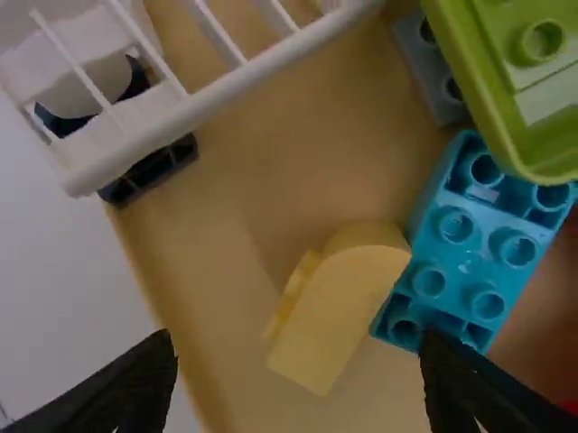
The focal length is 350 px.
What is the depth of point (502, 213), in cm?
9.4
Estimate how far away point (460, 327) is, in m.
0.10
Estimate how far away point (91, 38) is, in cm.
8.0
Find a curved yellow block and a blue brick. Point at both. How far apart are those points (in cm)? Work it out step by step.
Curved yellow block: at (336, 311), depth ≈ 9.7 cm
Blue brick: at (478, 244), depth ≈ 9.7 cm
Gap in the image plane ≈ 4.3 cm
Depth gap = 9.7 - 9.7 = 0.0 cm
Distance = sqrt(gap in the image plane^2 + depth gap^2) = sqrt(4.3^2 + 0.0^2) = 4.3 cm
